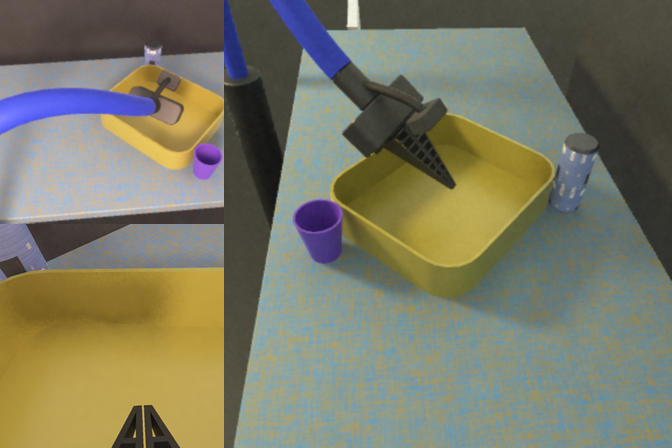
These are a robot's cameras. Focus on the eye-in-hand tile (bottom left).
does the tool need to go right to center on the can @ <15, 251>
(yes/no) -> No.
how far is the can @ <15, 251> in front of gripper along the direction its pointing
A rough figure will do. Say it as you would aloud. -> Ninety-six millimetres.
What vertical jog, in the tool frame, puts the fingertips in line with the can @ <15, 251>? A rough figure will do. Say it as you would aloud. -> Up by ninety-seven millimetres.
